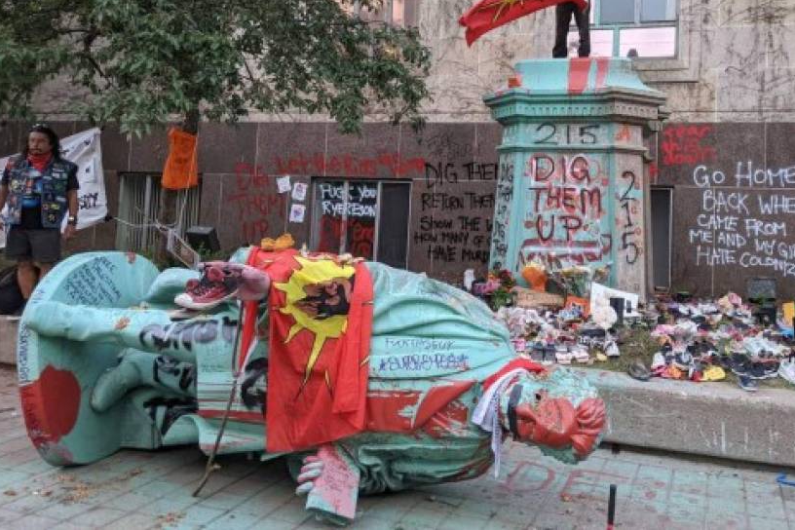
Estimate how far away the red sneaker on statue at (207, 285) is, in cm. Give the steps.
Edge pixels: (175, 297), (234, 296)
Physical span ≈ 27.1 cm
Apparent span = √((234 − 175)² + (297 − 296)²) = 59 px
Focal length ≈ 710 px
Distance = focal length × physical span / apparent span = 710 × 27.1 / 59 = 326.1 cm
